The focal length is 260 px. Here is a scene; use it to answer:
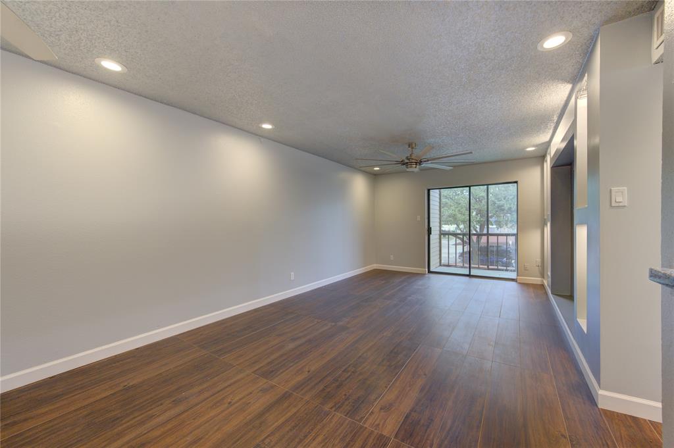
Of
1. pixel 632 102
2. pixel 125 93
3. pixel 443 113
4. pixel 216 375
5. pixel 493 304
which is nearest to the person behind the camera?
pixel 632 102

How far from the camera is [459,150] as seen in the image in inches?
191

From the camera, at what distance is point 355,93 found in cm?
272

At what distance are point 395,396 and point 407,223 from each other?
5123 mm

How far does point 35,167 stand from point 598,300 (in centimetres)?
443

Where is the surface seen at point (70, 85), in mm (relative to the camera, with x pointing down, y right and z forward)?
(-1233, -2375, 2352)

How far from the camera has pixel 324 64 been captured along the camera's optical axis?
2.24m

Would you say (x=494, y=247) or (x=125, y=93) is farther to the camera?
(x=494, y=247)

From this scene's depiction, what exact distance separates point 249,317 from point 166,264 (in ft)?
4.07

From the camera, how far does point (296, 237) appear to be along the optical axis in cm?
469

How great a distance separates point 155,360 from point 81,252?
1.20 meters

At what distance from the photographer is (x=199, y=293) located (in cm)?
325

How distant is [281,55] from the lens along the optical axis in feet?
6.98

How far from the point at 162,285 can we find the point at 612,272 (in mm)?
3970

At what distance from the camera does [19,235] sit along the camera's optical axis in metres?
2.10

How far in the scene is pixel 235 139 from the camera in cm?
371

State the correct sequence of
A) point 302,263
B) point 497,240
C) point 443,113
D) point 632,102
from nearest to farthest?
point 632,102
point 443,113
point 302,263
point 497,240

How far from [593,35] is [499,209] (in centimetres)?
454

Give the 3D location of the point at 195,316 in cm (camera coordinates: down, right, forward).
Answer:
(113, -172, 320)

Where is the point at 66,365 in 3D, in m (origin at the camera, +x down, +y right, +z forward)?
(1.23, -2.34, 2.29)

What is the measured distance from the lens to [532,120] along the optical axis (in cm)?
342

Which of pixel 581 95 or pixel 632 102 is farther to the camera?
pixel 581 95

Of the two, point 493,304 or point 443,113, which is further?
point 493,304
